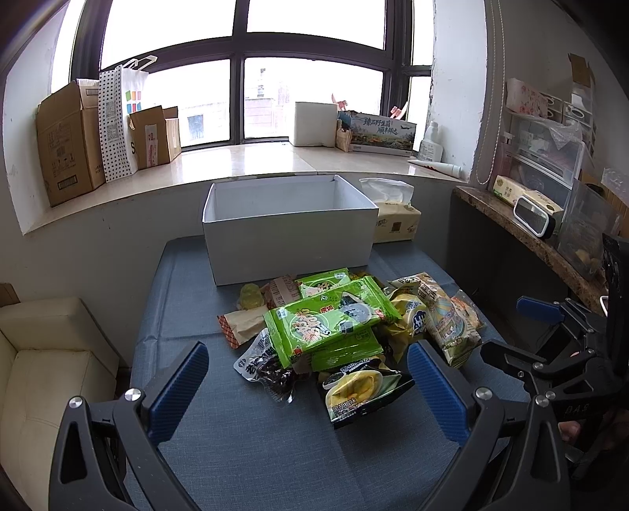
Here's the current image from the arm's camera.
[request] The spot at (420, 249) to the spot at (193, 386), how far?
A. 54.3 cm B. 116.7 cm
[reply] A
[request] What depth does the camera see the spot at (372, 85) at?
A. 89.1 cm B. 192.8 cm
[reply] A
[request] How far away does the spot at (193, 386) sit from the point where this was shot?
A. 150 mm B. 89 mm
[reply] B
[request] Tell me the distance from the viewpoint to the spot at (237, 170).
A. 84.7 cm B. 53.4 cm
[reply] B
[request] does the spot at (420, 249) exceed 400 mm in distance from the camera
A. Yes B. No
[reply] A
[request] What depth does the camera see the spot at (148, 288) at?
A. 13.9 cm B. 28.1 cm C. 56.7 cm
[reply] C
